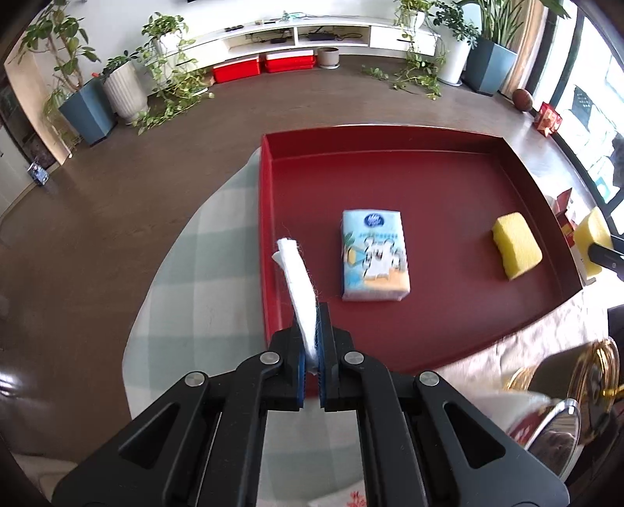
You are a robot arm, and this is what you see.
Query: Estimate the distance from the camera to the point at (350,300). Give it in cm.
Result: Close to 19.2 centimetres.
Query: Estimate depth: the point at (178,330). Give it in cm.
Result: The point at (178,330) sits about 18.7 centimetres away.
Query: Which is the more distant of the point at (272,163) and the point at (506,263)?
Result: That would be the point at (272,163).
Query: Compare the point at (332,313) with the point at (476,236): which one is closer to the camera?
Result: The point at (332,313), it seems.
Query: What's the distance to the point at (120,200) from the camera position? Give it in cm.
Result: Estimated at 91.0 centimetres.
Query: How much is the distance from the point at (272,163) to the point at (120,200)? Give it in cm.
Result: My estimate is 111.5 centimetres.
